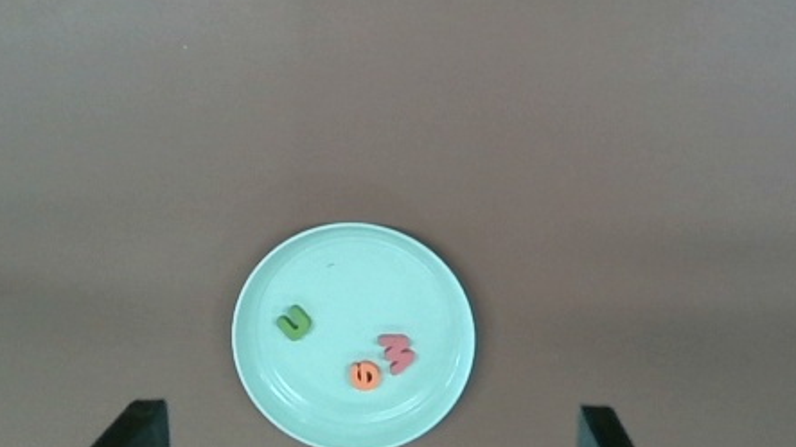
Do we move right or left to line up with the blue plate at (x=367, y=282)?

left

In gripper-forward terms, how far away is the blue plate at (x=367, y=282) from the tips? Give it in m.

0.407

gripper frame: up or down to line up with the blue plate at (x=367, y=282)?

down

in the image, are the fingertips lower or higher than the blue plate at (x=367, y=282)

lower

